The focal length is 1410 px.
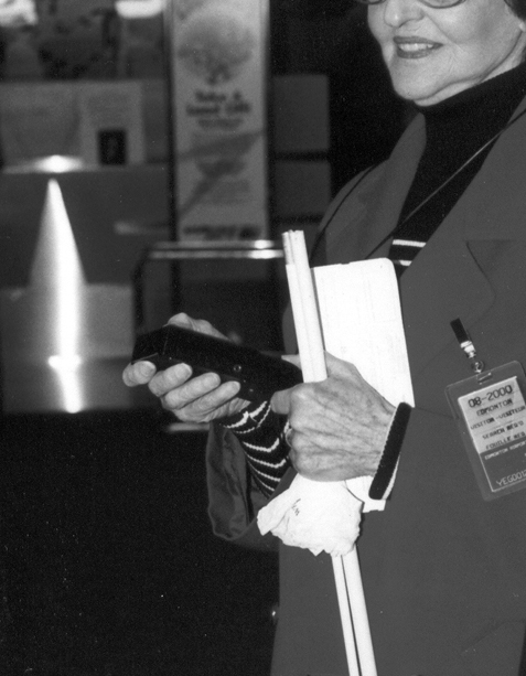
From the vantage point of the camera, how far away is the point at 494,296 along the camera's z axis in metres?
1.35

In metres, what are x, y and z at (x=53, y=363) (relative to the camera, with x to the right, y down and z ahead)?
(-0.81, 0.10, 5.53)

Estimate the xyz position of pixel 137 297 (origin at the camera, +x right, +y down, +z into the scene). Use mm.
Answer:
(-459, -150, 5195)

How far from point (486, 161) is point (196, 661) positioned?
2118 millimetres

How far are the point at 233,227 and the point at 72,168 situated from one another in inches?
30.0

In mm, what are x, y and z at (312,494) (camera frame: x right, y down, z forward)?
(46, 144, 1303)

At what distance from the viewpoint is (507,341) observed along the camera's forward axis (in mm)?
1350

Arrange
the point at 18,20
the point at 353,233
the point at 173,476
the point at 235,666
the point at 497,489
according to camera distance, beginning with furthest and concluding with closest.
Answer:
the point at 18,20
the point at 173,476
the point at 235,666
the point at 353,233
the point at 497,489

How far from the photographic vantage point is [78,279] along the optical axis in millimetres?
5749

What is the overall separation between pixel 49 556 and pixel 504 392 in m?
2.42

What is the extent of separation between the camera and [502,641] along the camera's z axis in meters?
1.38

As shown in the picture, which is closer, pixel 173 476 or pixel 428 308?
pixel 428 308

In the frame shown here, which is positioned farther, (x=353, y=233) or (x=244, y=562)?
(x=244, y=562)

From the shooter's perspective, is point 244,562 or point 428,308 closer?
point 428,308

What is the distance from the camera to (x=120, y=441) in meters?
4.48

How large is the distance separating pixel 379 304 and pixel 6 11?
6.58 metres

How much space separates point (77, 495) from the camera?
394 centimetres

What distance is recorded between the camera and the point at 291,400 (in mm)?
1272

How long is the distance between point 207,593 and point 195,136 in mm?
2451

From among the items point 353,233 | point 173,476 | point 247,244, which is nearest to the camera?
point 353,233

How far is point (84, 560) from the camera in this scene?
11.7 ft

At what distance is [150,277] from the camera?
614 centimetres

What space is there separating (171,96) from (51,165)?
0.72 metres
